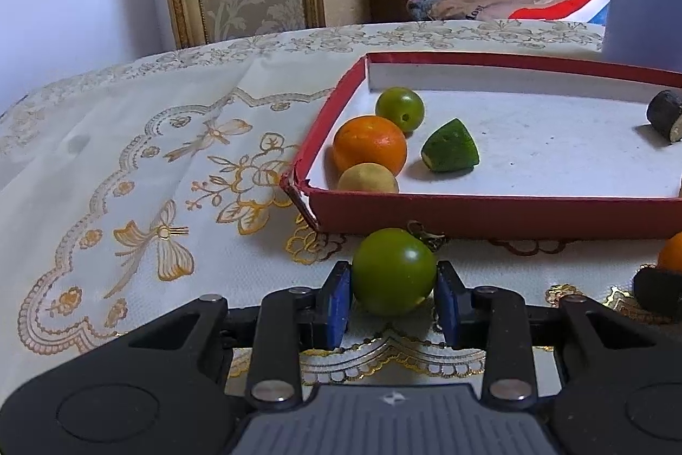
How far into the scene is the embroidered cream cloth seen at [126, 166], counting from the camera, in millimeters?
270 millimeters, roughly.

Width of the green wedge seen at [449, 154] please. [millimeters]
It's about 32 millimeters across.

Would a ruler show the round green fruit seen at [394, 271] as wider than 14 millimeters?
yes

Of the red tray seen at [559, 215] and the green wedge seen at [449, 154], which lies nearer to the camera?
Should be the red tray.

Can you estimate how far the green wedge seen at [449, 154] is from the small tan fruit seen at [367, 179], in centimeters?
roughly 6.0 centimeters

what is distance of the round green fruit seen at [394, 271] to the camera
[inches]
Approximately 5.5 inches.

